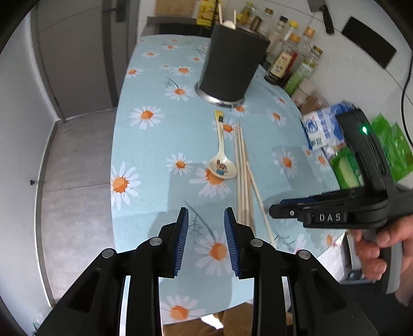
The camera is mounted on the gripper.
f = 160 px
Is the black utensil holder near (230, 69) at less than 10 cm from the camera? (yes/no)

No.

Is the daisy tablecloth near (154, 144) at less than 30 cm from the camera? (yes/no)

Yes.

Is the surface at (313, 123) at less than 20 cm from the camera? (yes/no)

No.

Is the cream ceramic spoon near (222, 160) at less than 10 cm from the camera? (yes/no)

No.

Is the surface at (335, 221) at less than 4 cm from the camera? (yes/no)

No.

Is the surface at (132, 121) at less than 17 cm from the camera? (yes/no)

No.

